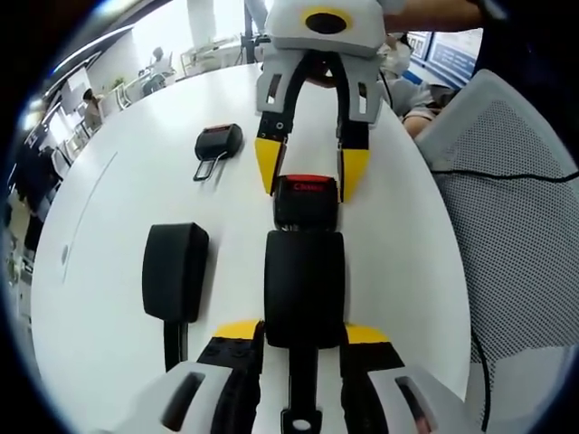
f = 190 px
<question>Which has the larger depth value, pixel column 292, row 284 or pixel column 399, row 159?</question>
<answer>Pixel column 399, row 159.</answer>
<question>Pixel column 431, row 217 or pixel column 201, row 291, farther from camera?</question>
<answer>Pixel column 431, row 217.</answer>
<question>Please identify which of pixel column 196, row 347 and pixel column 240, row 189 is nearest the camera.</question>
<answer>Pixel column 196, row 347.</answer>
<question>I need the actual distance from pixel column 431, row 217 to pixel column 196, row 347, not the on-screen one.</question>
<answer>24.8 cm.</answer>
